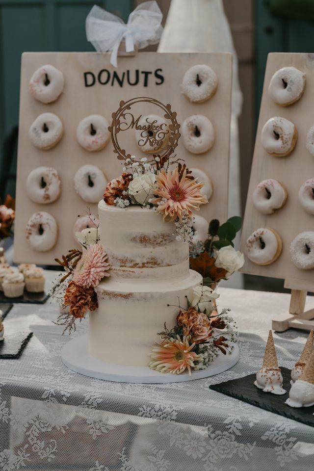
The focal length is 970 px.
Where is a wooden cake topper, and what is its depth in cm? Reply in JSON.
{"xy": [146, 129], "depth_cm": 172.2}
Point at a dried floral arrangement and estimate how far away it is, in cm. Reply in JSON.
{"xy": [80, 278], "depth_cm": 170.9}
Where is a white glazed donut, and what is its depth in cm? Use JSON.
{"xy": [279, 136], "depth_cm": 200.0}
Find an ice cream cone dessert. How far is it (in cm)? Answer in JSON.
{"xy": [270, 371], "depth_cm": 161.9}
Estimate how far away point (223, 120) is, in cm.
209.9
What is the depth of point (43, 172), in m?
2.197
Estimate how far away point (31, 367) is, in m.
1.733
